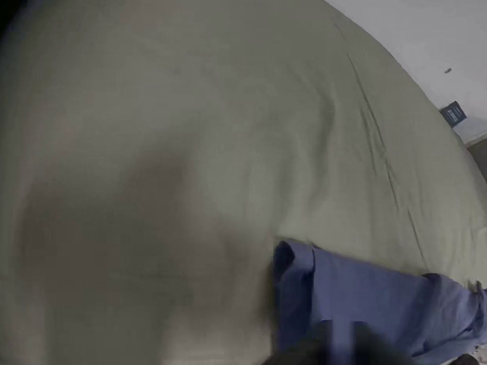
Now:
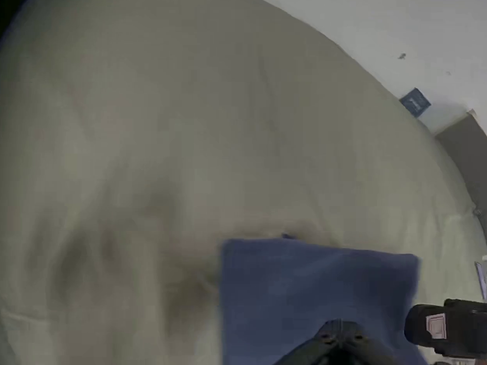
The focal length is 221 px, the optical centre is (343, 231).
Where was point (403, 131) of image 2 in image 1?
[447, 147]
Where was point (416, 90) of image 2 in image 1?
[455, 103]
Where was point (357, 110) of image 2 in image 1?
[419, 129]
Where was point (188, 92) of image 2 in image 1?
[320, 112]
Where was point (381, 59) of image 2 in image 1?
[427, 70]
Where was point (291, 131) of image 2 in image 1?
[391, 158]
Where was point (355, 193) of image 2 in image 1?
[429, 213]
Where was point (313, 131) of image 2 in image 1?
[402, 157]
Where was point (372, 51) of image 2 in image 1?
[420, 61]
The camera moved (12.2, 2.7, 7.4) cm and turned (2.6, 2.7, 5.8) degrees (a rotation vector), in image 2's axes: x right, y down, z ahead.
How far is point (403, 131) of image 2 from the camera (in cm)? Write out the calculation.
Same point in image 1: (447, 147)
Lens distortion: too large to triangulate
Depth by eye ≈ 73.6 cm
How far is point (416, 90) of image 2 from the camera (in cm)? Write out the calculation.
Same point in image 1: (455, 103)
Lens distortion: too large to triangulate
Depth by eye ≈ 108.6 cm
